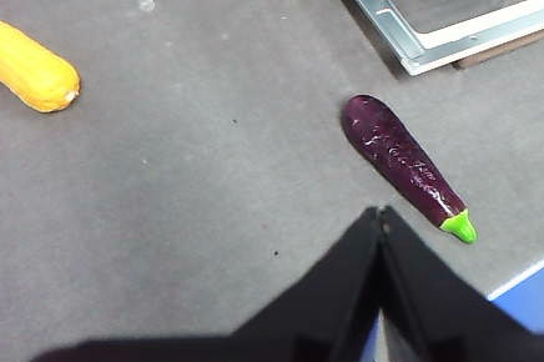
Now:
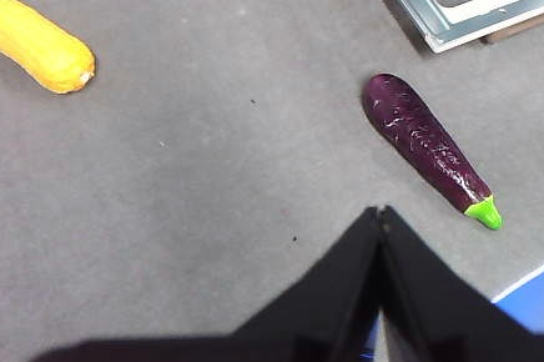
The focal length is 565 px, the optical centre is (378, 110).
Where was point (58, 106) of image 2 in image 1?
[42, 125]
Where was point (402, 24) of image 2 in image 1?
[378, 50]
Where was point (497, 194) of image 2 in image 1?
[471, 209]
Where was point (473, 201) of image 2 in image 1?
[449, 215]
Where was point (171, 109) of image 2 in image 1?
[154, 128]
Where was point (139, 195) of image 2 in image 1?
[121, 211]
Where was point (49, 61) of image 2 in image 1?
[35, 80]
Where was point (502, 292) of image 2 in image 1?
hidden
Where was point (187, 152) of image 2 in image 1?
[170, 170]
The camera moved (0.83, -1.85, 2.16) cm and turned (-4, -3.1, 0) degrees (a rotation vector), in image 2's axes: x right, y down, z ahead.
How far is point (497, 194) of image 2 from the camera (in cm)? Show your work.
In image 1: (471, 209)
Lens distortion: small
Without the rotation = (471, 209) rotated by (4, 3.1, 0) degrees = (502, 170)
Shift in y = 170 - 194 = -24 px
Pixels from centre = 170 - 110 = 60 px
Depth = (focal length × move down - pixels from centre × move ahead) / shift = (565 × (-1.85) - 60 × 2.16) / (-24) = (-1045.25 - 129.6) / (-24) = -1174.85 / (-24) = 49.0 cm
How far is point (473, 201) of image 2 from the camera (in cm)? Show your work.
In image 1: (449, 215)
Lens distortion: small
Without the rotation = (449, 215) rotated by (4, 3.1, 0) degrees = (479, 175)
Shift in y = 175 - 201 = -26 px
Pixels from centre = 175 - 110 = 65 px
Depth = (focal length × move down - pixels from centre × move ahead) / shift = (565 × (-1.85) - 65 × 2.16) / (-26) = (-1045.25 - 140.4) / (-26) = -1185.65 / (-26) = 45.6 cm
